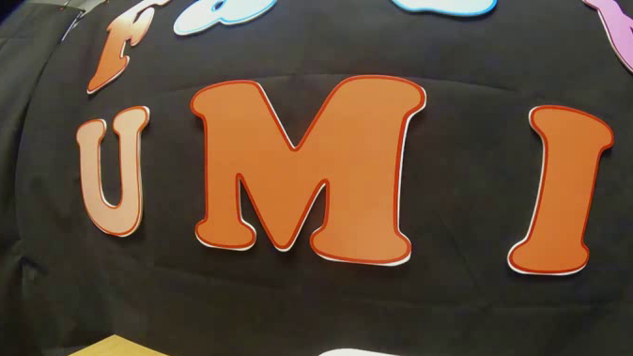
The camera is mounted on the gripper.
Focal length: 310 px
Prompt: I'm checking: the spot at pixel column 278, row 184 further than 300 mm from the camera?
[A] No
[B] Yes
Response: [B]

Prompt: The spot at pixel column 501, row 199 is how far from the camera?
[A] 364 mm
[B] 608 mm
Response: [A]

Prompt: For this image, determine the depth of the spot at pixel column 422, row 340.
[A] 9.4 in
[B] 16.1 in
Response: [B]

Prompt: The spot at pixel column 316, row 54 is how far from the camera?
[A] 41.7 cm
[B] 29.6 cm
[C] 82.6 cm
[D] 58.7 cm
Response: [A]

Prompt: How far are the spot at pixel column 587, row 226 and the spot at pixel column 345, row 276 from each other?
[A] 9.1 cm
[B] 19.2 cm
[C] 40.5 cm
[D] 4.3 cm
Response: [C]

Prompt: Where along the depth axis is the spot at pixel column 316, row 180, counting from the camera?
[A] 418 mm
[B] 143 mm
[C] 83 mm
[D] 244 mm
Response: [A]

